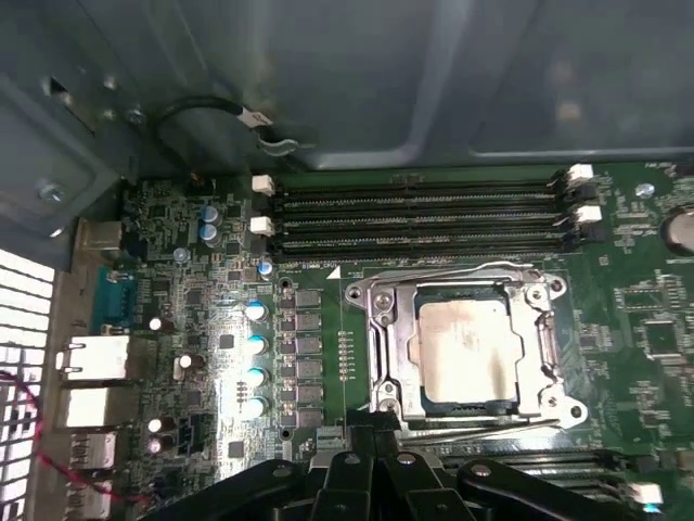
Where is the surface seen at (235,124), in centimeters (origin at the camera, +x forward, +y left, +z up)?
(18.0, 4.7, 5.9)

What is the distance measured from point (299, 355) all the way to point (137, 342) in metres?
0.07

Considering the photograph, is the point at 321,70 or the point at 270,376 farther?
the point at 270,376

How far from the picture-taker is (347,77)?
0.525 ft

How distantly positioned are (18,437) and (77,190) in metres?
0.09

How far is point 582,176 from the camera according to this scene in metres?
0.20

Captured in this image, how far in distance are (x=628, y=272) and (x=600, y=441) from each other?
80mm

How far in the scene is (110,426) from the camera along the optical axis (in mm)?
174

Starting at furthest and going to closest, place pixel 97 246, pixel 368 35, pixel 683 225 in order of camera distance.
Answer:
pixel 683 225 → pixel 97 246 → pixel 368 35

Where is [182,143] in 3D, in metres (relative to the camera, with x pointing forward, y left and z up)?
(0.189, 0.073, 0.054)

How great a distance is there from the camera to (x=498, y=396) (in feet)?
0.60

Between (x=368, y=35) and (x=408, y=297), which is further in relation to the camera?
(x=408, y=297)

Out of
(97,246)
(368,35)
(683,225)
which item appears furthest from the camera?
(683,225)

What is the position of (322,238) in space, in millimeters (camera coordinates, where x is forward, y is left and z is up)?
(208, 12, 13)

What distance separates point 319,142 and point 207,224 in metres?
0.07

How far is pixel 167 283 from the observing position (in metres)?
0.20

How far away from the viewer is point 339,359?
7.68 inches

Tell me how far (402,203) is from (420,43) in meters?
0.08

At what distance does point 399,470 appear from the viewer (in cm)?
10.7

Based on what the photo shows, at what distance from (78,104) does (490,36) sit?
0.14 m

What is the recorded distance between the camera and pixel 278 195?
0.668 feet

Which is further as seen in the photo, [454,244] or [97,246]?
[454,244]

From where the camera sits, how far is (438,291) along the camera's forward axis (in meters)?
0.20
